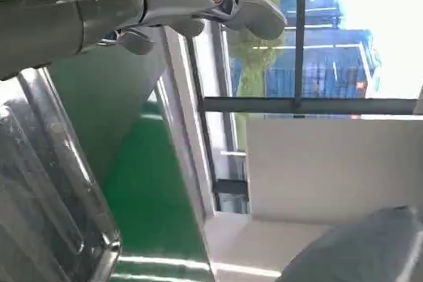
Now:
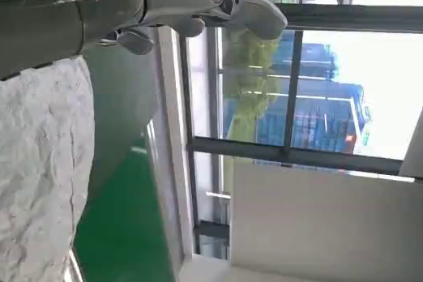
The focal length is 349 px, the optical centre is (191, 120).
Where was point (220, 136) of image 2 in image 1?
[230, 94]
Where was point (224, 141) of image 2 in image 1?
[235, 98]
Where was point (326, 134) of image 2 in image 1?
[336, 83]
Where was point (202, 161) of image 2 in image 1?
[214, 121]
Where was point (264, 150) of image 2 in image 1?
[275, 103]
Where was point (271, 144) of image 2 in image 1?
[282, 97]
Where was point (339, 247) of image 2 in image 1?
[357, 191]
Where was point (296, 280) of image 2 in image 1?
[316, 227]
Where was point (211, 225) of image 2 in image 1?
[228, 183]
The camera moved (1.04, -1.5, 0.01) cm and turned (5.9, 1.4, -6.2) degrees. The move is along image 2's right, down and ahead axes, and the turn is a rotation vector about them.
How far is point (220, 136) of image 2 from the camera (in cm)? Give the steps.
In image 1: (230, 94)
Lens distortion: small
With the camera's turn undone = (230, 94) rotated by (-5.9, -1.4, 6.2) degrees = (222, 134)
Shift in x = 222 - 220 = 2 px, too small to triangulate
Estimated depth ≈ 311.2 cm
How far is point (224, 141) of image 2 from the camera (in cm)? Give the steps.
In image 1: (235, 98)
Lens distortion: small
With the camera's turn undone = (235, 98) rotated by (-5.9, -1.4, 6.2) degrees = (227, 138)
Shift in x = 227 - 224 = 3 px, too small to triangulate
Estimated depth ≈ 306.0 cm
